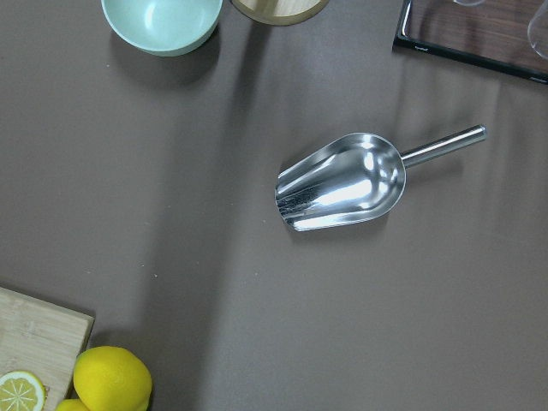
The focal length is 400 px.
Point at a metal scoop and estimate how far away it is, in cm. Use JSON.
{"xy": [348, 183], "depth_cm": 45.3}
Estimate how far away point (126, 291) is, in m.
0.465
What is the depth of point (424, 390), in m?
0.458
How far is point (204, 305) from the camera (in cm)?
46.4
